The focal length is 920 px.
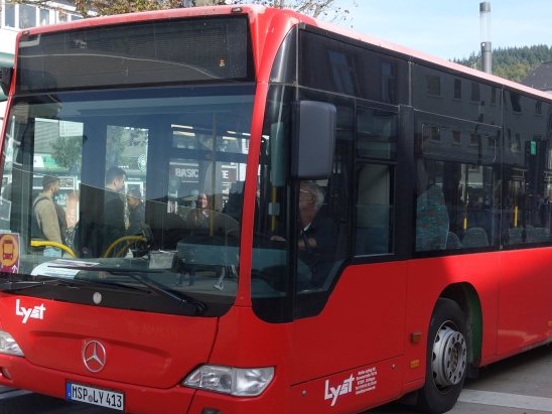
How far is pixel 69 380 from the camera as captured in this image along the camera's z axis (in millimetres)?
6155

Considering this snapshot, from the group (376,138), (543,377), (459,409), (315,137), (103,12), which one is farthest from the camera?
(103,12)

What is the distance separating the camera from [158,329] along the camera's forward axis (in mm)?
5708

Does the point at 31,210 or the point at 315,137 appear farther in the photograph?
the point at 31,210

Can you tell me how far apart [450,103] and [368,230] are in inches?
69.9

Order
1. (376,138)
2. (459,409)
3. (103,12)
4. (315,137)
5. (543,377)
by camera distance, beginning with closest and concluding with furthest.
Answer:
(315,137) → (376,138) → (459,409) → (543,377) → (103,12)

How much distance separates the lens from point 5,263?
6543 millimetres

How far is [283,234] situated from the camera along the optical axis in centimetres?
550

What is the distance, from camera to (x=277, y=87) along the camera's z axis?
219 inches

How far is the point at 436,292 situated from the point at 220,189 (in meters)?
2.41

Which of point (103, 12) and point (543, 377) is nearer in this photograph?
point (543, 377)

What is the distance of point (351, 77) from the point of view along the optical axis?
20.5 ft

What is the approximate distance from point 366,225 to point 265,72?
1.38 meters

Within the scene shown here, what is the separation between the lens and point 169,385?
5.70m

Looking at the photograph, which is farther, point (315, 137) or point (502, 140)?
point (502, 140)

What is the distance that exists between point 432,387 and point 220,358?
8.12ft

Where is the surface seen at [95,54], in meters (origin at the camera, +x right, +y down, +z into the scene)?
(-1.22, -1.03, 6.29)

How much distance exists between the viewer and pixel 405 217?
6.75 metres

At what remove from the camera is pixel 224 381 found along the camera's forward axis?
18.0 feet

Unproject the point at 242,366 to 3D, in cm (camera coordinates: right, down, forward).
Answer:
(-19, 93, 542)

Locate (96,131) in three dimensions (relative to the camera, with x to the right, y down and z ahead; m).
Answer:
(-1.19, -0.50, 6.21)

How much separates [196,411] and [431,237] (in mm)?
2455

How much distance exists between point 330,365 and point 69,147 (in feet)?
7.56
